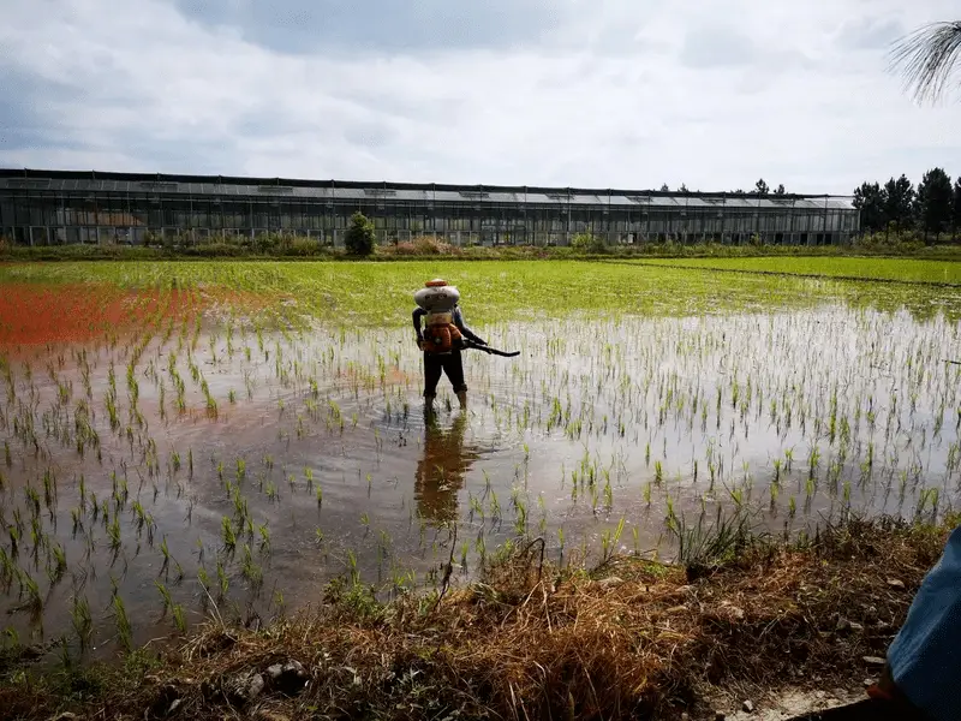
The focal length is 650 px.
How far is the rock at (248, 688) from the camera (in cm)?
213.1
